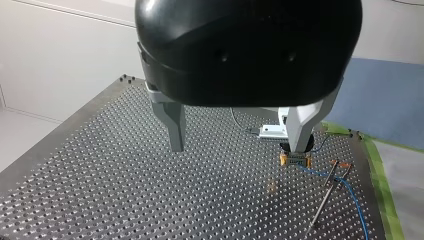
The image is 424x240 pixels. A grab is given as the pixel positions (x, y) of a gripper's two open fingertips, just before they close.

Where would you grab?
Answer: [[322, 191], [336, 200]]

